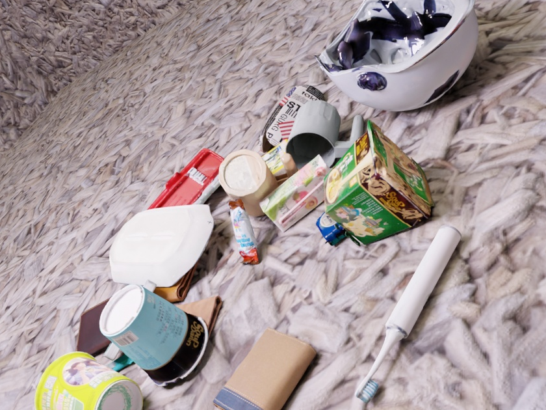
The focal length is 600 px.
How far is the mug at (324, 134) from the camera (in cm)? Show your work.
Edge pixels: (290, 133), (363, 133)
Real size across the line of sight ≈ 12.3 cm
Size in pixels = 363 - 290 = 73 px
Distance = focal length * real size / size in pixels = 600 * 12.3 / 73 = 101.1 cm
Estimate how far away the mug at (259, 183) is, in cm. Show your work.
Edge pixels: (289, 153), (245, 211)
Real size across the line of sight ≈ 11.7 cm
Size in pixels = sqrt((289 - 245)^2 + (211 - 153)^2) = 73 px
Distance = focal length * real size / size in pixels = 600 * 11.7 / 73 = 96.2 cm
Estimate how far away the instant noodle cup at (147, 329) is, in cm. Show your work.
Edge pixels: (115, 293), (196, 367)
Real size across the line of sight ≈ 15.0 cm
Size in pixels = sqrt((196 - 115)^2 + (367 - 293)^2) = 110 px
Distance = focal length * real size / size in pixels = 600 * 15.0 / 110 = 81.8 cm
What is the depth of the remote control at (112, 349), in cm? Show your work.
Edge pixels: (149, 281), (109, 360)
Real size across the line of sight ≈ 14.2 cm
Size in pixels = sqrt((149 - 109)^2 + (360 - 281)^2) = 89 px
Distance = focal length * real size / size in pixels = 600 * 14.2 / 89 = 95.7 cm
